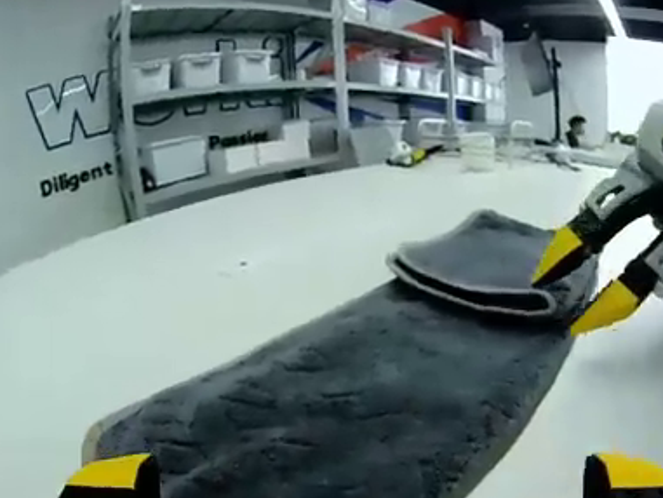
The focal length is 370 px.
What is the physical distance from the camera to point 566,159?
1.488m

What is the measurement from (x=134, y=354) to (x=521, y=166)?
1.421m

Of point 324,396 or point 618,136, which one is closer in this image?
point 324,396

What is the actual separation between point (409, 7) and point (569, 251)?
473.6cm

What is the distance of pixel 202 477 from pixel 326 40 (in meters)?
3.529

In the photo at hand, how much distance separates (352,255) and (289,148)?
2.292 metres

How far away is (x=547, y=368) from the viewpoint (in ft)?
0.628

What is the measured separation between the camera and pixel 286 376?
8.18 inches

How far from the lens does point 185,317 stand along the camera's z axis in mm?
322

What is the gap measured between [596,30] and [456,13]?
226.6 cm

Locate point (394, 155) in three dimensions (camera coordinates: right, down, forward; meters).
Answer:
(0.231, -0.359, 1.367)

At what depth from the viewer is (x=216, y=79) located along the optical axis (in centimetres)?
207.3

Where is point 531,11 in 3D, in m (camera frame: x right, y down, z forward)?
(2.707, -3.594, 3.958)

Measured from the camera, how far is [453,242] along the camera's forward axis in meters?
0.365

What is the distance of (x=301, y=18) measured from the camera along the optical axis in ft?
7.742

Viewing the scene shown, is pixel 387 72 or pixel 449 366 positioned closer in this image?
pixel 449 366

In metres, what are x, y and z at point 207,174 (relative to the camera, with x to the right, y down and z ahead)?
(-0.793, -0.487, 2.253)

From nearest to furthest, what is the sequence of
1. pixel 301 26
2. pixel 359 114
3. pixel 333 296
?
pixel 333 296 < pixel 301 26 < pixel 359 114

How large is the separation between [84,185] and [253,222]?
2.066m

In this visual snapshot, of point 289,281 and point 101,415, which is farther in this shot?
point 289,281

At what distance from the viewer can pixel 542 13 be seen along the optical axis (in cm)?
390.0

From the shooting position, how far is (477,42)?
13.953 feet

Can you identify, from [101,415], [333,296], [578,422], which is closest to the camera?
[578,422]
